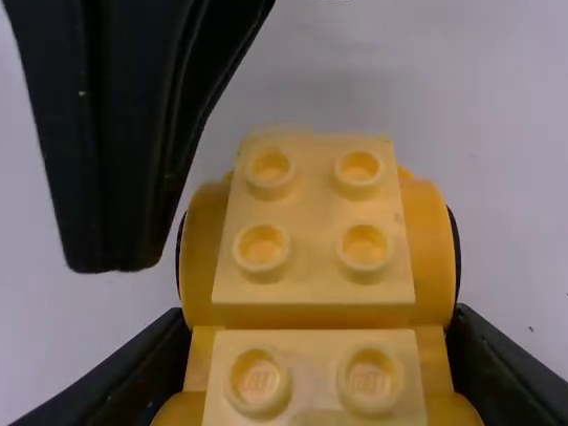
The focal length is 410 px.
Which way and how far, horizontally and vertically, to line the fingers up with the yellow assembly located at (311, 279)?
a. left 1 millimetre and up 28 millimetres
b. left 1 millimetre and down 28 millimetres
a. left 1 millimetre and up 28 millimetres

